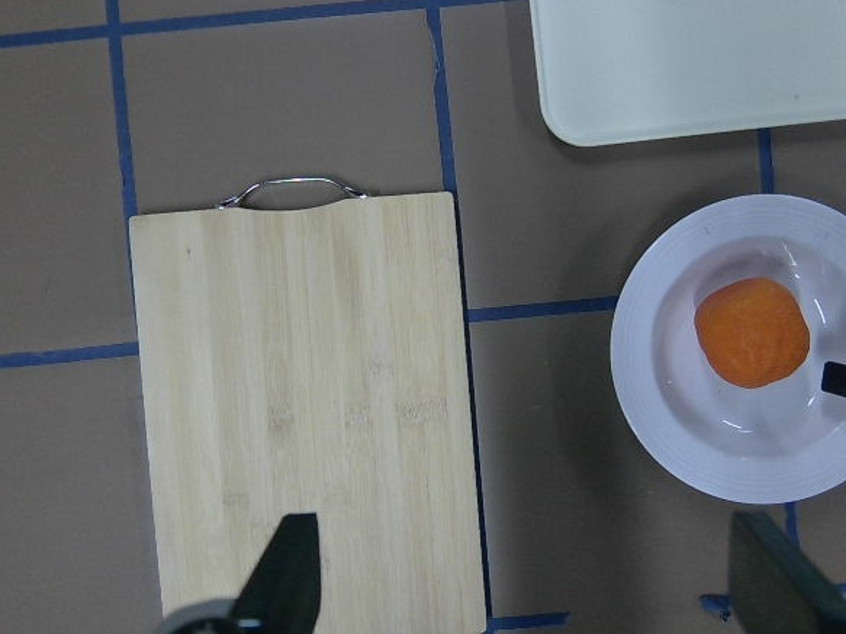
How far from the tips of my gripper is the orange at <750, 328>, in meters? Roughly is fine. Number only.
0.34
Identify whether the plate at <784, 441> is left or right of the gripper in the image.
right
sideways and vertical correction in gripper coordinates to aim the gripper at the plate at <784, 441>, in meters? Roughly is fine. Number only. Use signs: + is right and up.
(0.22, -0.09)
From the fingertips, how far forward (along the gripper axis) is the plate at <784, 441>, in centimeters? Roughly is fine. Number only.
33
